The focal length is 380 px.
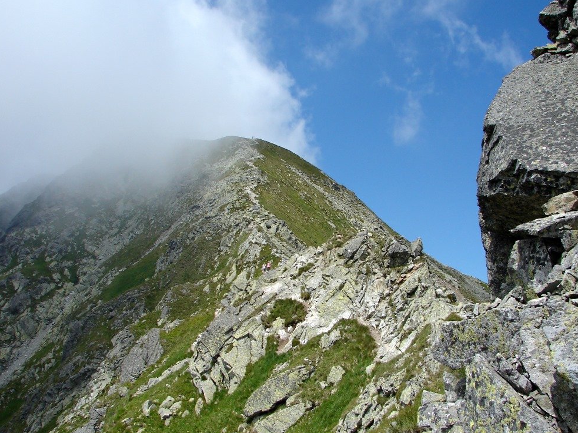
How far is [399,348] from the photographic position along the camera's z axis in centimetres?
2051

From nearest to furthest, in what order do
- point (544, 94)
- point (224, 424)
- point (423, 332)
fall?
1. point (544, 94)
2. point (423, 332)
3. point (224, 424)

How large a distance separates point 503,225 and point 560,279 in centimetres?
555

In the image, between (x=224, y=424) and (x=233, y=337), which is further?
(x=233, y=337)

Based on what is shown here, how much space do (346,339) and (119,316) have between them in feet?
193

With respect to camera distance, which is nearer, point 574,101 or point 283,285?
point 574,101

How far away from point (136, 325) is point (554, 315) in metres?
62.4

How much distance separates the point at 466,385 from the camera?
403 inches

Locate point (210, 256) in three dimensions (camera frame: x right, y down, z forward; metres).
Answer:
(-15.30, 7.77, 73.66)

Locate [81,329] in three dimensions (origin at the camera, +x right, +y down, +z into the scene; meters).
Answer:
(-42.55, 23.27, 77.81)

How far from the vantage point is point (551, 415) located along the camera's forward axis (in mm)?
7995

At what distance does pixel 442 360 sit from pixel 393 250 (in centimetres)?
1589

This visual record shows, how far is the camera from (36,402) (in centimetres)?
6720

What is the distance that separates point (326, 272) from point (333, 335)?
26.6ft

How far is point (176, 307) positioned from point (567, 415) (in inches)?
2286

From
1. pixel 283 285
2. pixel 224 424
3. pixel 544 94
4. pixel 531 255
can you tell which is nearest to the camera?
pixel 531 255

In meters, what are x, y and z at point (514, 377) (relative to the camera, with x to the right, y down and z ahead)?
(5.38, 3.85, 9.11)

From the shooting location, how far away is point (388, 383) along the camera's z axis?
16.3 m

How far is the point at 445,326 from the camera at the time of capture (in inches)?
520

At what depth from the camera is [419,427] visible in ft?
39.2

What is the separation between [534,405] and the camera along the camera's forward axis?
27.4 feet

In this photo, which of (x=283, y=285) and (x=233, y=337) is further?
(x=283, y=285)

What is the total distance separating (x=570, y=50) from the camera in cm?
1568
